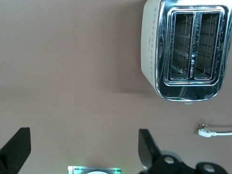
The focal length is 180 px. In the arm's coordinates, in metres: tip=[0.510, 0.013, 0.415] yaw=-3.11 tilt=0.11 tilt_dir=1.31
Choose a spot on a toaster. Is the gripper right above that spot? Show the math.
Toaster: at (192, 46)
Spot straight below the gripper: (97, 55)
Offset right in the picture ≈ 0.206 m
Offset up in the picture ≈ 0.047 m
Picture right, in the arm's axes = (cos(yaw), sin(yaw)) = (cos(-3.11), sin(-3.11)) = (-1.000, -0.032)
Picture up, in the arm's axes = (-sin(yaw), cos(yaw)) = (0.032, -1.000)
Move = offset right × picture right + offset up × picture up = 0.206 × (-1.000, -0.032) + 0.047 × (0.032, -1.000) = (-0.204, -0.054) m
New position = tip + move = (0.510, 0.013) + (-0.204, -0.054) = (0.306, -0.041) m
Length of the move = √((-0.204)² + (-0.054)²) = 0.211 m
Lined up (within 0.02 m)? 0.211 ≥ 0.02, so no
